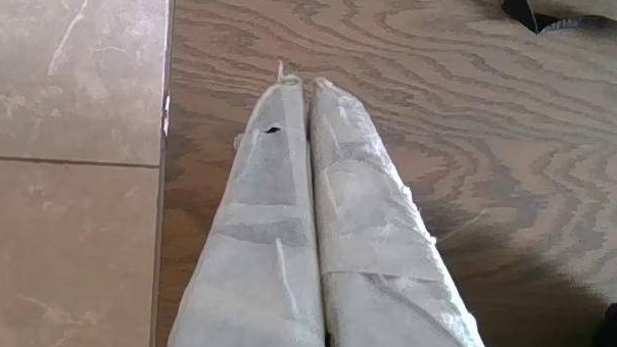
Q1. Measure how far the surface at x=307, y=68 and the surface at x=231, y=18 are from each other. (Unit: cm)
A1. 8.0

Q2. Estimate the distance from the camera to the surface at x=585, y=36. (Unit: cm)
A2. 59.9

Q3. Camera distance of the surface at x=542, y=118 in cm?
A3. 60.1

